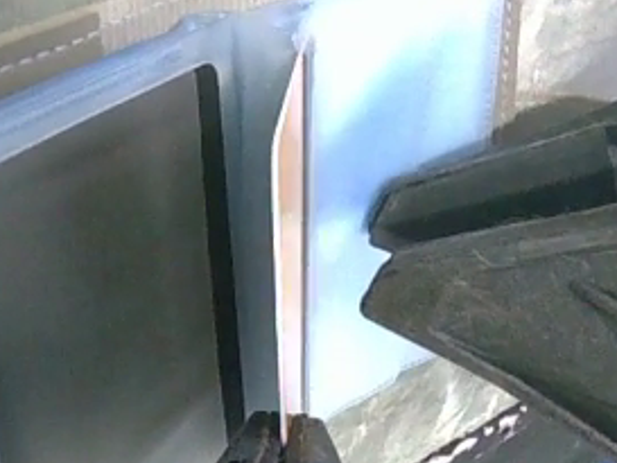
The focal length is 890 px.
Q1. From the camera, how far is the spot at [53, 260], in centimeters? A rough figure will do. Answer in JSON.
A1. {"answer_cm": 13}

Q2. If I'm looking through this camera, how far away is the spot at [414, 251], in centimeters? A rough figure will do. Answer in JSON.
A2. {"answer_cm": 16}

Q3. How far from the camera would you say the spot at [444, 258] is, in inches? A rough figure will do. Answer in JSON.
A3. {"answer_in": 6}

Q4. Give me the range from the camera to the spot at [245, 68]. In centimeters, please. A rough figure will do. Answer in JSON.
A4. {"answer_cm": 15}

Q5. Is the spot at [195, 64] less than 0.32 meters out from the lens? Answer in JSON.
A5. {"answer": true}

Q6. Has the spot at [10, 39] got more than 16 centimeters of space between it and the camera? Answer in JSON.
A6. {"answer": false}

